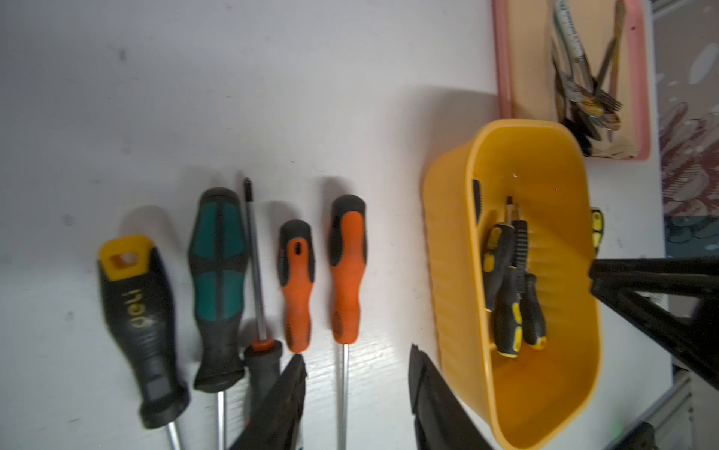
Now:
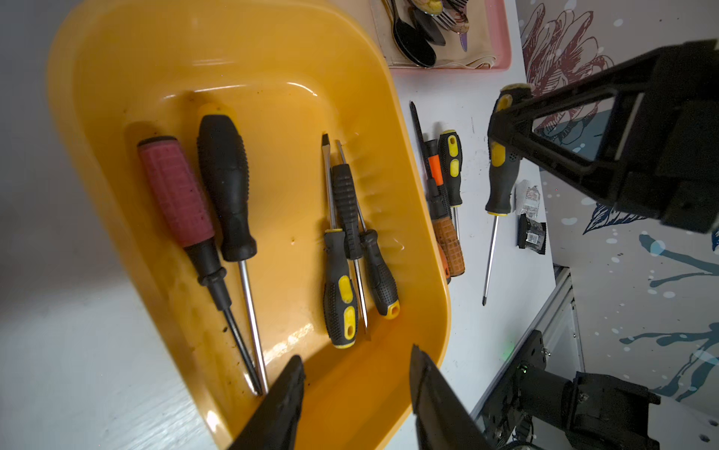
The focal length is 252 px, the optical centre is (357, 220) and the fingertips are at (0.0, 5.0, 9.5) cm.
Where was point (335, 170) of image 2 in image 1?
[516, 223]
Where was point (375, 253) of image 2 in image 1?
[533, 292]
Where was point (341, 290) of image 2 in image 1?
[514, 313]
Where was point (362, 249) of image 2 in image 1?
[524, 287]
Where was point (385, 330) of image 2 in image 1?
[529, 357]
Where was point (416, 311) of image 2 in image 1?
[561, 350]
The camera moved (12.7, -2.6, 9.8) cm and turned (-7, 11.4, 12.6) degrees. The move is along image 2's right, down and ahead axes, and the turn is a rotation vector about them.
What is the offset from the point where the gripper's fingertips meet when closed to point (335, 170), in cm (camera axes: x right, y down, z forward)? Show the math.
Same point in image 1: (516, 223)
Lens distortion: small
With the camera's turn undone = (516, 223) rotated by (7, -11.4, -12.6) degrees = (449, 167)
Parallax in x = 449 − 335 = 114 px
Pixels from centre = 449 − 357 = 92 px
Depth = (focal length × move right − pixels from centre × move ahead) ÷ parallax = (252 × 12.7 − 92 × 9.8) ÷ 114 = (3200.4 − 901.6) ÷ 114 = 2298.8 ÷ 114 = 20.2 cm
Right of the camera ≈ -1.8 cm
Down from the camera ≈ -3.8 cm
Offset = (right, down, depth) − fingertips = (-1.8, -3.8, 20.2) − (0.0, 5.0, 9.5) = (-1.8, -8.8, 10.7) cm
If I closed now, would that point be between the fingertips? no
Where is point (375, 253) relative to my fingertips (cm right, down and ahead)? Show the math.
Same point in image 1: (533, 292)
Lens distortion: small
With the camera's turn undone = (533, 292) rotated by (7, -11.4, -12.6) degrees = (471, 224)
Parallax in x = 471 − 375 = 96 px
Pixels from centre = 471 − 357 = 114 px
Depth = (focal length × move right − pixels from centre × move ahead) ÷ parallax = (252 × 12.7 − 114 × 9.8) ÷ 96 = (3200.4 − 1117.2) ÷ 96 = 2083.2 ÷ 96 = 21.7 cm
Right of the camera ≈ 1.6 cm
Down from the camera ≈ 2.7 cm
Offset = (right, down, depth) − fingertips = (1.6, 2.7, 21.7) − (0.0, 5.0, 9.5) = (1.6, -2.3, 12.2) cm
If I closed now, would that point be between the fingertips? no
